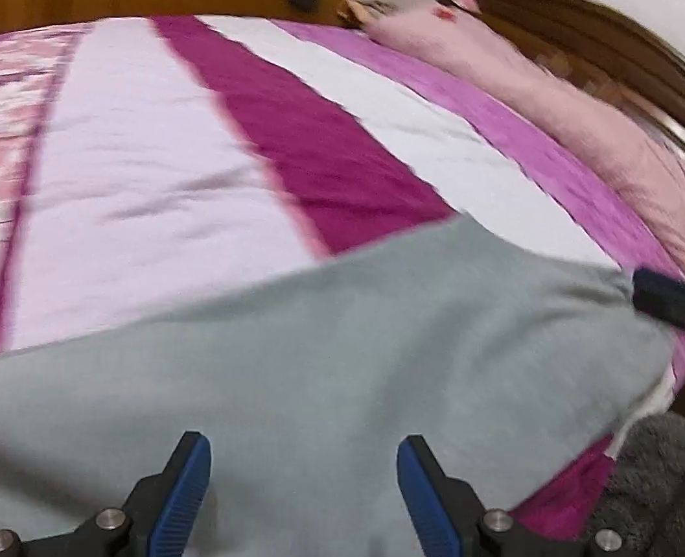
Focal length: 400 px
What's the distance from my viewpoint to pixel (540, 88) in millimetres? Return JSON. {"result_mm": 983}
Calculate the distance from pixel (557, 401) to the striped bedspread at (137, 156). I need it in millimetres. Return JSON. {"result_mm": 386}
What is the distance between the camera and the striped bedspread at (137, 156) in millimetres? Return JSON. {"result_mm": 307}
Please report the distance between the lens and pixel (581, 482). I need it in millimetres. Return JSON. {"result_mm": 212}
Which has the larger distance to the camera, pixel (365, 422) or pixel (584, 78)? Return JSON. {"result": "pixel (584, 78)"}
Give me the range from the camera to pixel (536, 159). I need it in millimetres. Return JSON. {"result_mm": 713}
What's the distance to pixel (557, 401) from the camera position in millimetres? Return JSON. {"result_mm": 236}
